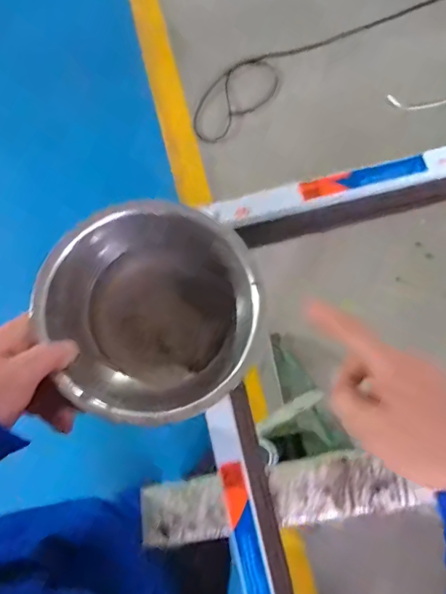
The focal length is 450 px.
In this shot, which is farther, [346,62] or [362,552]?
[346,62]

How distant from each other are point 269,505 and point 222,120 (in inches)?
50.29

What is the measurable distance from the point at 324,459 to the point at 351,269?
980mm

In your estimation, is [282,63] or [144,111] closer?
[282,63]

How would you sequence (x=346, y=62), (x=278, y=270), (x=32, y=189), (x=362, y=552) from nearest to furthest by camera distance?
(x=362, y=552), (x=278, y=270), (x=346, y=62), (x=32, y=189)

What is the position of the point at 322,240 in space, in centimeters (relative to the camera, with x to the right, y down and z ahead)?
(31.9, -18.1, 146.1)

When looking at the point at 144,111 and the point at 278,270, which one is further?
the point at 144,111

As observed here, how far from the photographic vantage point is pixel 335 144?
6.239 ft

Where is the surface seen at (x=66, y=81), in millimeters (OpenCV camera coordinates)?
(-637, -877, 1851)

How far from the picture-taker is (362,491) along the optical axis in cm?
53.3

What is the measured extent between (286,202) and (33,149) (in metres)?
1.649

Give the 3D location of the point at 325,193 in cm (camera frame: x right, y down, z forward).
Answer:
(12.4, -12.4, 54.7)

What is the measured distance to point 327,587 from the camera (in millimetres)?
1286

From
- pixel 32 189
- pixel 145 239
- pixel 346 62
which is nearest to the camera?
pixel 145 239

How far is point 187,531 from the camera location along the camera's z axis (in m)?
0.540

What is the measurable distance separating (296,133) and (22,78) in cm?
108.3

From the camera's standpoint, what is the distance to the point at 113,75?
195.8 cm

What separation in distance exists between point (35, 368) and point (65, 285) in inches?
3.84

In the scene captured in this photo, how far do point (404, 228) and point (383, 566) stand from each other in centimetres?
93.2

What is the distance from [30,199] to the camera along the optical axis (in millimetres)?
1893

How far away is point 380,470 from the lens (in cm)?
54.2

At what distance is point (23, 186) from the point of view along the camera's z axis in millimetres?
1875

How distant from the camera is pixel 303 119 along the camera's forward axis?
176.2cm
